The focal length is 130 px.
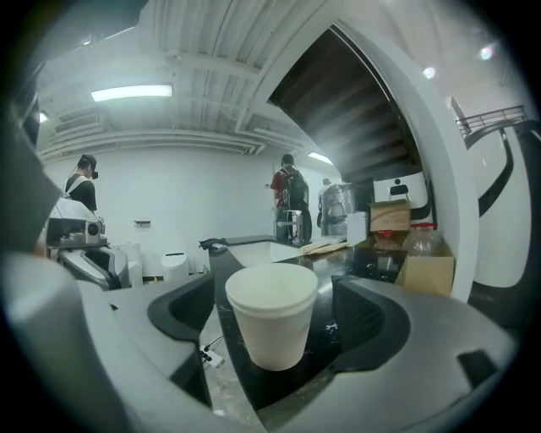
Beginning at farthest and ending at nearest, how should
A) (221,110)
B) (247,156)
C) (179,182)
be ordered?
(247,156) → (179,182) → (221,110)

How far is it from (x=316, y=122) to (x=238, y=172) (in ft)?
6.454

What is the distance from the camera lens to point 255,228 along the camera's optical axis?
2999 mm

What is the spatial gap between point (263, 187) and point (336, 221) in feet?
7.001

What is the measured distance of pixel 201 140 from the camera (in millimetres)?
2325

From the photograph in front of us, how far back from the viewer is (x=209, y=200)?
255.2cm

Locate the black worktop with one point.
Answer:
(222, 299)

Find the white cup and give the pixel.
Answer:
[272,313]

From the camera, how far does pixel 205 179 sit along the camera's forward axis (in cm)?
255.2

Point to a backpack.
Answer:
[291,198]

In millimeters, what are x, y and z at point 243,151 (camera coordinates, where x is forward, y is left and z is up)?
(2951, 609, 1541)

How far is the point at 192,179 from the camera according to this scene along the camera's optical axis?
2.410 metres

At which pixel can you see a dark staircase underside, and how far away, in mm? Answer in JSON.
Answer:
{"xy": [354, 110], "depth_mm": 1309}

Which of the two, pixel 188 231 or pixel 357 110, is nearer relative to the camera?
pixel 357 110

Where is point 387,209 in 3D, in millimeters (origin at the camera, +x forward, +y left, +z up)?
(754, -877, 39)

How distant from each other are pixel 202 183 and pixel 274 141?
1886 mm

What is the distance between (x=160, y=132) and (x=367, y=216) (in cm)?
327.5

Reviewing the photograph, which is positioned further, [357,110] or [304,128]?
[304,128]

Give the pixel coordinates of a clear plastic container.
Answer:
(423, 242)

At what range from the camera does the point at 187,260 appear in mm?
1911

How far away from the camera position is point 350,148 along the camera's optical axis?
1.862m

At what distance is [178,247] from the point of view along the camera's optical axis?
214.3 cm
